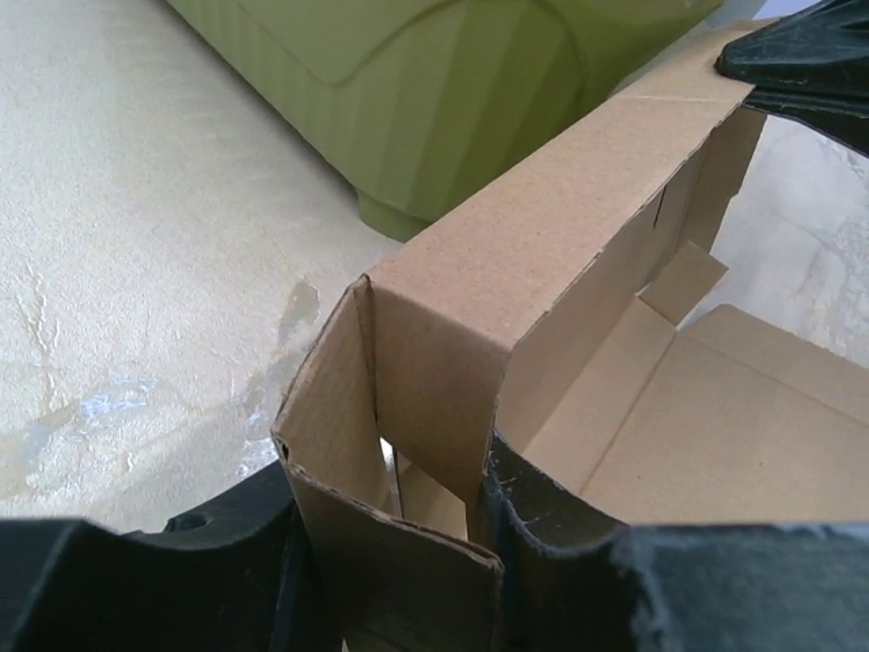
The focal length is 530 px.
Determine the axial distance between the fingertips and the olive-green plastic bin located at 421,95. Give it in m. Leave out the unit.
0.111
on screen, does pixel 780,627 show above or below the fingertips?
below
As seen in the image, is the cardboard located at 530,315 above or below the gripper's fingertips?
above
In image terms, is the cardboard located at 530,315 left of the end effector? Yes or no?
no
